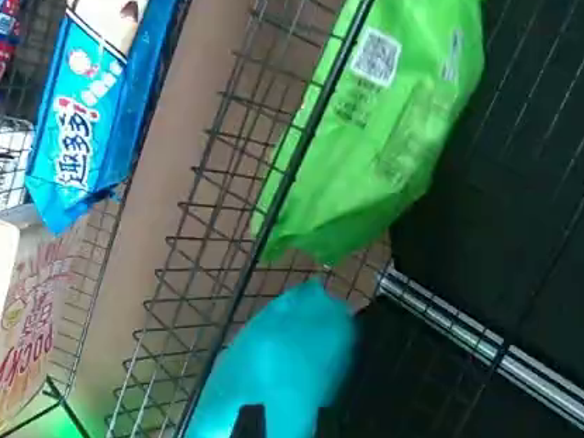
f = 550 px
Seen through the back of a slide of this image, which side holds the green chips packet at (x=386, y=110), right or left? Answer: left
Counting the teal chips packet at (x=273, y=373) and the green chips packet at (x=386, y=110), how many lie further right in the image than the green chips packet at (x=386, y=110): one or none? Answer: none
